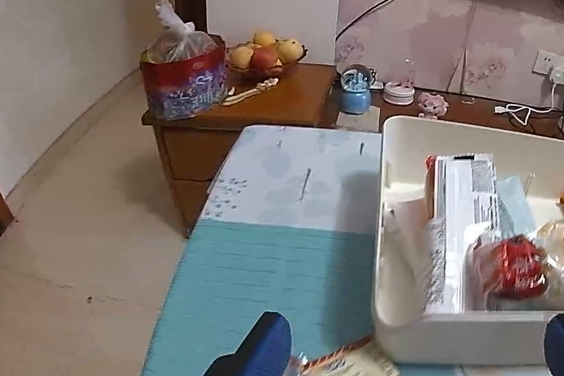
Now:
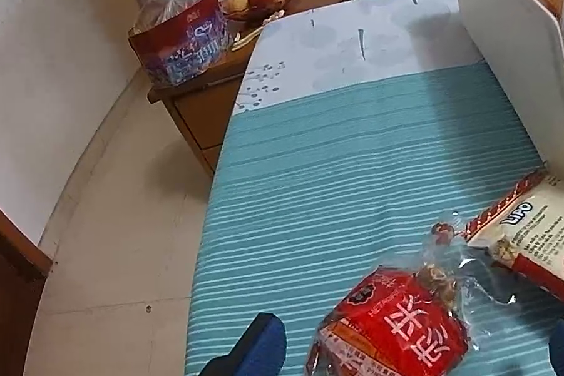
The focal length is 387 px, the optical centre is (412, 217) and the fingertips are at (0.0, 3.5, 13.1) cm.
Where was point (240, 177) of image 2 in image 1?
[191, 276]
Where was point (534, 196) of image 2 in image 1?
[351, 356]
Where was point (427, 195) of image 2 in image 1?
[297, 332]
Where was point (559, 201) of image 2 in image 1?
[363, 363]
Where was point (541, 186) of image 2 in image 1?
[359, 350]
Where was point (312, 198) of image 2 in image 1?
[228, 310]
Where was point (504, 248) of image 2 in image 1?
out of view
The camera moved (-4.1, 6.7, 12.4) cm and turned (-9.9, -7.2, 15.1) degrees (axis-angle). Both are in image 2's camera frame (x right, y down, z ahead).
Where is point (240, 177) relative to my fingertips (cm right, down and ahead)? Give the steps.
Same point in image 1: (191, 276)
Lens distortion: too large to triangulate
Depth by eye: about 22.2 cm
Right of the camera: about -10.7 cm
Down from the camera: about -2.5 cm
From the fingertips = (right, down, depth) - fingertips = (-10.7, -2.5, 22.2) - (0.0, 3.5, 13.1) = (-10.7, -6.0, 9.1) cm
Would the fingertips close on that exact spot? no
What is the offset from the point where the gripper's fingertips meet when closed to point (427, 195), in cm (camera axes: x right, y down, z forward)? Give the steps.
Same point in image 1: (297, 332)
Lens distortion: too large to triangulate
Depth by eye: about 19.5 cm
Right of the camera = (x - centre x) * depth / focal length = (427 - 412) * 19.5 / 387 = 0.8 cm
Down from the camera = (y - centre y) * depth / focal length = (195 - 217) * 19.5 / 387 = -1.1 cm
From the fingertips = (right, down, depth) - fingertips = (0.8, -1.1, 19.5) - (0.0, 3.5, 13.1) = (0.8, -4.6, 6.4) cm
Would the fingertips close on that exact spot? no
